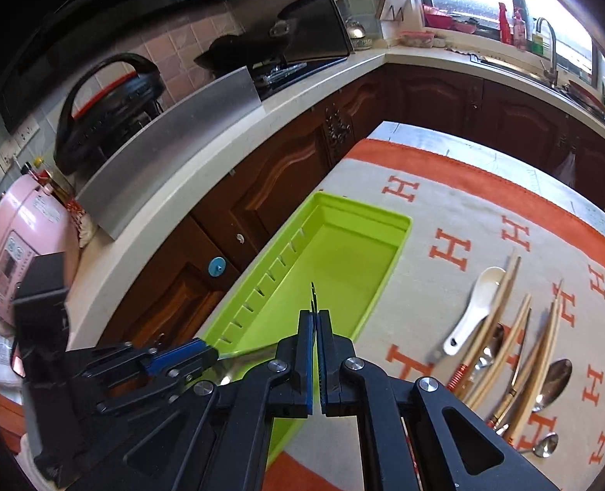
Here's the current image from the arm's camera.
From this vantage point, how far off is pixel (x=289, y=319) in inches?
9.3 inches

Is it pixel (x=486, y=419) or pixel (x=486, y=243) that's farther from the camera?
Pixel (x=486, y=243)

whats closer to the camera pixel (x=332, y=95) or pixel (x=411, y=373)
Pixel (x=411, y=373)

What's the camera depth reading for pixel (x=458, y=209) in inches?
10.3 inches

